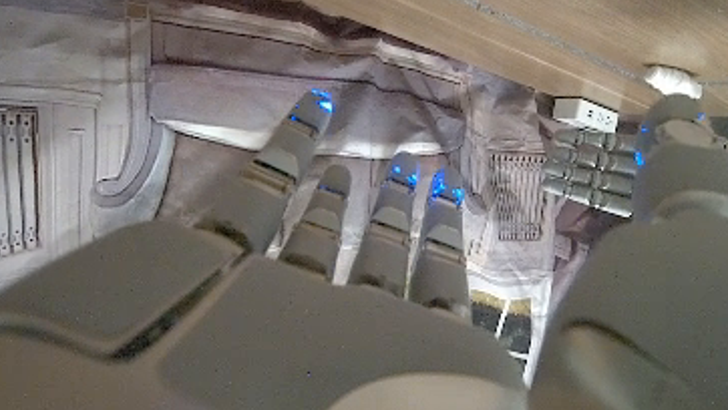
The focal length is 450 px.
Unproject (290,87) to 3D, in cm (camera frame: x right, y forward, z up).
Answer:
(-11.0, 71.4, 17.1)

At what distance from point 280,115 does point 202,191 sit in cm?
15.8

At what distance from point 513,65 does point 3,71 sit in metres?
0.720

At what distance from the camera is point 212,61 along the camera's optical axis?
2.119ft

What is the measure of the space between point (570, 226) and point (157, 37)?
934 mm

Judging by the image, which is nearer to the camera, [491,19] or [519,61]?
[491,19]

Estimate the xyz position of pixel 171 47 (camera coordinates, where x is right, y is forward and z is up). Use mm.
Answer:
(-250, 621, 195)

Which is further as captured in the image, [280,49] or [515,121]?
[515,121]

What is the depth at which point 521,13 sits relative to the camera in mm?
537

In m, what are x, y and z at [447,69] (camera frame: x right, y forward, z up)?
(0.166, 0.853, 0.246)

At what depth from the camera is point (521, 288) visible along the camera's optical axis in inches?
37.83

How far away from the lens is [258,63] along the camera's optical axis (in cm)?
67.6

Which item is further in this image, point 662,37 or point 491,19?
point 491,19

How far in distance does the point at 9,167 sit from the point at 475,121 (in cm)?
72.3

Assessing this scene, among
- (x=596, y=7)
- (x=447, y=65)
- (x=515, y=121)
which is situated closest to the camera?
(x=596, y=7)

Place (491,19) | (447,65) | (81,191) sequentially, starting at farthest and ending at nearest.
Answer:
(447,65) → (81,191) → (491,19)

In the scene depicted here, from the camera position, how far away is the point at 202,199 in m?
0.706

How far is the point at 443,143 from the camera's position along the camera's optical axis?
854mm

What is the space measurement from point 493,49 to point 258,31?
37.1 cm

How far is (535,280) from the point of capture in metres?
0.973

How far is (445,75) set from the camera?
0.857 m

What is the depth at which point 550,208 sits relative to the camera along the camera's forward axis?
3.201 feet

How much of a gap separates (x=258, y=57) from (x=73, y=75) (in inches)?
8.78
